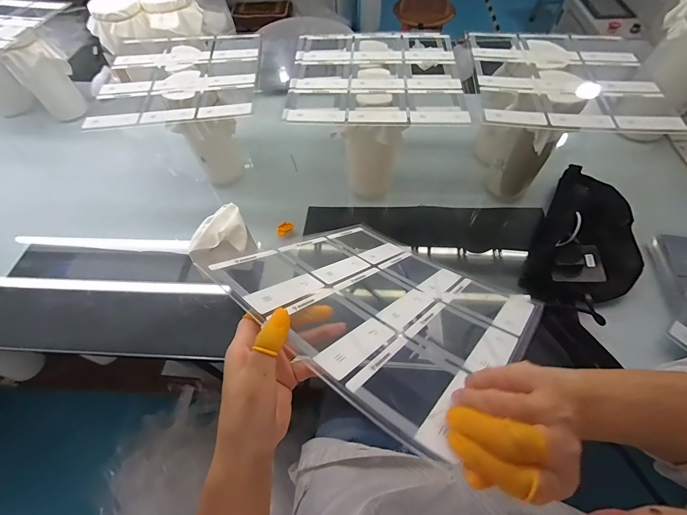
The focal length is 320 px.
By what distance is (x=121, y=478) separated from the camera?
0.768 m

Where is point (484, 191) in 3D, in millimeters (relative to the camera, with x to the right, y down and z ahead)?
(310, -145, 710)

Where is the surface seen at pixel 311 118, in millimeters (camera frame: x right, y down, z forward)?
(-49, -212, 492)

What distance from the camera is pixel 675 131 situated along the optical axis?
0.463 m

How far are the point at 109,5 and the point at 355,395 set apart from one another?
980 mm

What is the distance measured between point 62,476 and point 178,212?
3.392 ft

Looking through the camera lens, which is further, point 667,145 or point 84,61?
point 84,61

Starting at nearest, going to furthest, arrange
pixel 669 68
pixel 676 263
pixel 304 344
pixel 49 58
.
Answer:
pixel 304 344 < pixel 676 263 < pixel 669 68 < pixel 49 58

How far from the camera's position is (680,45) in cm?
64.3

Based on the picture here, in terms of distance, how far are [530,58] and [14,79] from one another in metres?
1.287

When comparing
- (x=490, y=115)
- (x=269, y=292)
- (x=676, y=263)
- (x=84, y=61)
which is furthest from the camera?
(x=84, y=61)

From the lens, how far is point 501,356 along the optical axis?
303mm

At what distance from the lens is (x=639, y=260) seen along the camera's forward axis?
585 mm

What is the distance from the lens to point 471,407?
0.674ft

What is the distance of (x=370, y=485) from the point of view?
39.4 cm

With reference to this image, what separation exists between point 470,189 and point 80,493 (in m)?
1.592

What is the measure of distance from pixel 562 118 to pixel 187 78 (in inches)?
25.07

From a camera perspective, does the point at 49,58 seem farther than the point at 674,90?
Yes

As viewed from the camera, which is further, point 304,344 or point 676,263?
point 676,263

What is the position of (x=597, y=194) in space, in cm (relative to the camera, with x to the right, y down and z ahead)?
(50.5, -12.5, 64.1)

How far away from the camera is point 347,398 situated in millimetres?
231

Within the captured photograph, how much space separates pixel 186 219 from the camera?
1434 mm

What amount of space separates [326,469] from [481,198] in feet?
1.964
